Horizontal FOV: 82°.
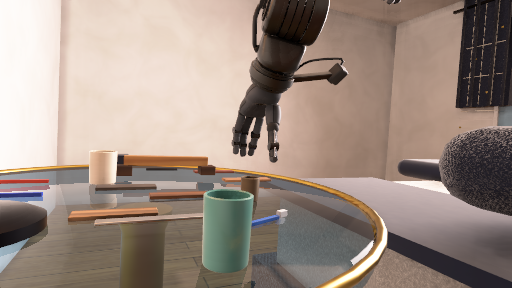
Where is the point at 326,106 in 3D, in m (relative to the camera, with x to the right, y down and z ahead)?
(1.015, -0.540, 4.281)

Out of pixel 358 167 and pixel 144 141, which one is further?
pixel 358 167

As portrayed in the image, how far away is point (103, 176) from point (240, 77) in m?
3.100

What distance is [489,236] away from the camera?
0.799 m

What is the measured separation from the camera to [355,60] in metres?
4.441

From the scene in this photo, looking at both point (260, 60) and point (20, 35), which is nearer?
point (260, 60)

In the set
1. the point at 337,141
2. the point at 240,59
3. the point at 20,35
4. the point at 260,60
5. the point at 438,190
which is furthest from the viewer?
the point at 337,141

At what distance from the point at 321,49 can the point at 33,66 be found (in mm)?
3346

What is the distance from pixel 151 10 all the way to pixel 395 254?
11.058ft

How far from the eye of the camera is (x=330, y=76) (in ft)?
1.371

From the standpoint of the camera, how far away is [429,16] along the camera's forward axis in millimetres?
4146

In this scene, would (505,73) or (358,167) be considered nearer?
(505,73)

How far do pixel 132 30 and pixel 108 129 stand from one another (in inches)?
43.08

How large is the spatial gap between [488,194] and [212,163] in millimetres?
3151

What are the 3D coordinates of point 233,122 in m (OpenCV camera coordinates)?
(-0.282, -0.269, 3.725)

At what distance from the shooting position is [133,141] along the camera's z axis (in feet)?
10.730

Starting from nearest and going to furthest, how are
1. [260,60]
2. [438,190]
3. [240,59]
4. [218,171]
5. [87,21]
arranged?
[260,60]
[218,171]
[438,190]
[87,21]
[240,59]

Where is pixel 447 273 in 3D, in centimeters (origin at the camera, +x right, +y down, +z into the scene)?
(41.6, 28.1, 64.6)

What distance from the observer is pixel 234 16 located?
3.645 meters

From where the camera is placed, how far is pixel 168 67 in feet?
11.058

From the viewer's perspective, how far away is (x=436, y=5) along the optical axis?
3.917m

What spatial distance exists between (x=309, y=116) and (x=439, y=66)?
72.46 inches

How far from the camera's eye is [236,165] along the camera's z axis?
3.777 meters
